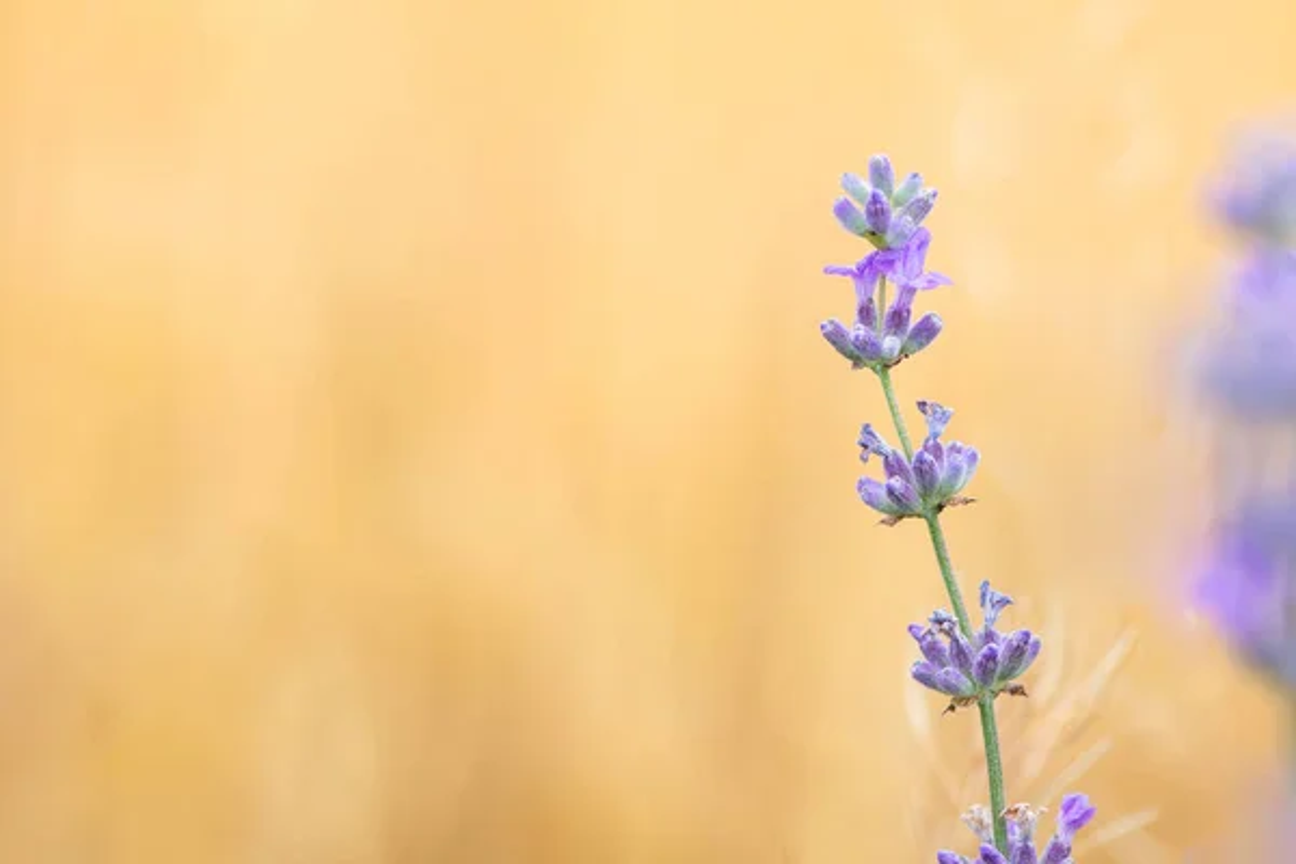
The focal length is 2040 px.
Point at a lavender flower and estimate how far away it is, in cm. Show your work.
Pixel: (897, 316)
Endpoints: (860, 368), (919, 230)
Apparent size = sqrt((919 - 860)^2 + (368 - 230)^2) = 150 px
Actual size ≈ 1.8 cm
Depth = focal length * actual size / apparent size = 2040 * 1.8 / 150 = 24.5 cm
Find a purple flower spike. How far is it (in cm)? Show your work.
Pixel: (977, 649)
Endpoints: (910, 631), (1031, 662)
Apparent size = sqrt((1031 - 910)^2 + (662 - 631)^2) = 125 px
Actual size ≈ 1.4 cm
Depth = focal length * actual size / apparent size = 2040 * 1.4 / 125 = 22.8 cm
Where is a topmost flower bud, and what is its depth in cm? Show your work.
Pixel: (884, 204)
Endpoints: (837, 201), (932, 206)
Apparent size = sqrt((932 - 837)^2 + (206 - 201)^2) = 95 px
Actual size ≈ 1.1 cm
Depth = focal length * actual size / apparent size = 2040 * 1.1 / 95 = 23.6 cm
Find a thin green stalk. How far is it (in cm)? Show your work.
Pixel: (964, 625)
Endpoints: (886, 370), (1007, 849)
Apparent size = sqrt((1007 - 886)^2 + (849 - 370)^2) = 494 px
Actual size ≈ 5.0 cm
Depth = focal length * actual size / apparent size = 2040 * 5.0 / 494 = 20.6 cm
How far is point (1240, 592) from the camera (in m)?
0.231
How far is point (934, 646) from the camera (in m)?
0.230
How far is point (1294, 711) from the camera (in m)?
0.226
